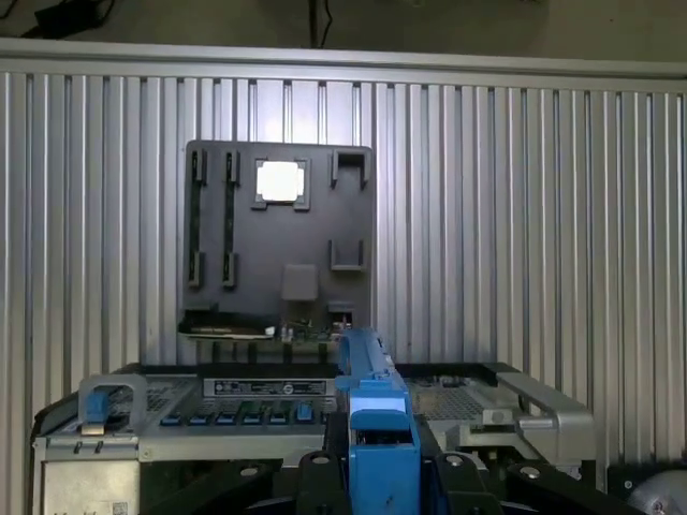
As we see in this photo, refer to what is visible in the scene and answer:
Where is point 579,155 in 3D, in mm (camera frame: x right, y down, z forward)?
(284, -129, 503)

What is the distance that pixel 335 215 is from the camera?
1.543 ft

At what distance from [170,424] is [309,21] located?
52.29 inches

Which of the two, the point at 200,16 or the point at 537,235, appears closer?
the point at 537,235

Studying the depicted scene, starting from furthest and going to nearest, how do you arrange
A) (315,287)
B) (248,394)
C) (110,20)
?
(110,20), (248,394), (315,287)

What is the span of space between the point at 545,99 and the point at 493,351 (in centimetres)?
30.7

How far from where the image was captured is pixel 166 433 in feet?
0.995

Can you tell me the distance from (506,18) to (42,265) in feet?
4.889

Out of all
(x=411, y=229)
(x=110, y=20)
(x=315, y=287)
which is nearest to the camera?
(x=315, y=287)

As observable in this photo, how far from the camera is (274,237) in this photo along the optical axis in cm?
46.6

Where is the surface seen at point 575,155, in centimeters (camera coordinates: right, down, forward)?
(28.0, -12.9, 50.3)

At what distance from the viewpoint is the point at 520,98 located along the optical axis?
49.9 cm

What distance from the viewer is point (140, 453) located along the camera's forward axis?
297mm

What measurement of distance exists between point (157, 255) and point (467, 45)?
4.212ft

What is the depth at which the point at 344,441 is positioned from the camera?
4.54 inches

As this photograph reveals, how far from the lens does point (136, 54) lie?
0.463 m

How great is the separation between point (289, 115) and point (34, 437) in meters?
0.377

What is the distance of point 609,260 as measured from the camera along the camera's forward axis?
502mm

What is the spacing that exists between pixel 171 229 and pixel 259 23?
112.6cm

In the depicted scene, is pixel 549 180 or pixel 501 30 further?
pixel 501 30

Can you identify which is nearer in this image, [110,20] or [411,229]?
[411,229]

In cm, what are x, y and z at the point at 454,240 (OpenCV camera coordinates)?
(12.8, -2.5, 48.6)

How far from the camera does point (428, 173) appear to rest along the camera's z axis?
19.19 inches
